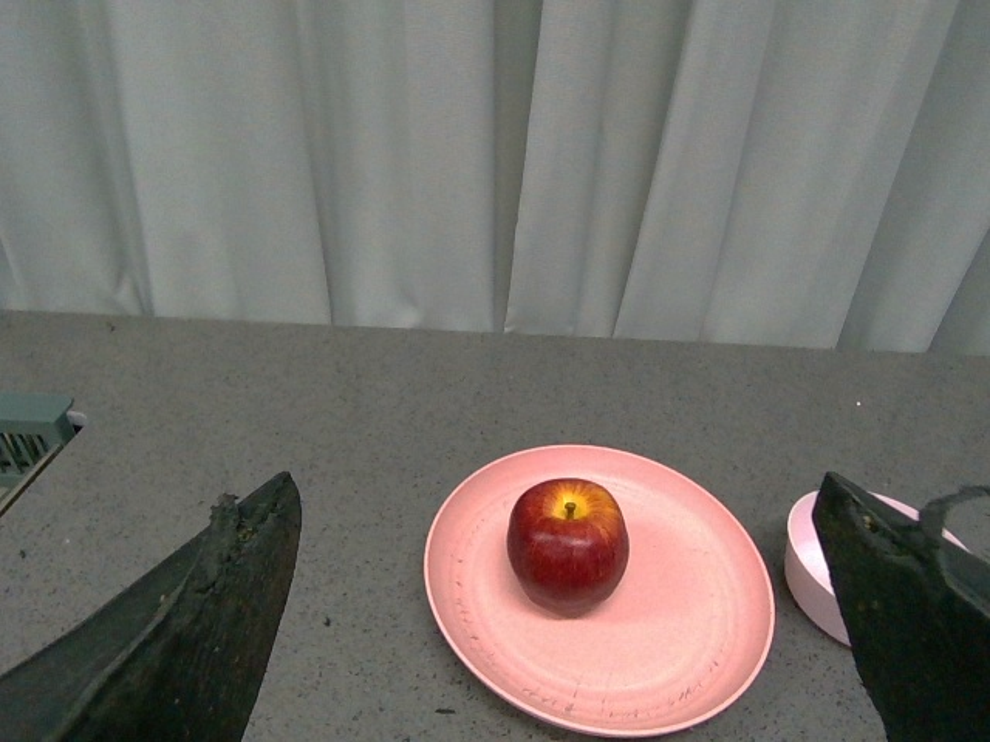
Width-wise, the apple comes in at 2.9 in.
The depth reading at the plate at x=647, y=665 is 14.8 in.
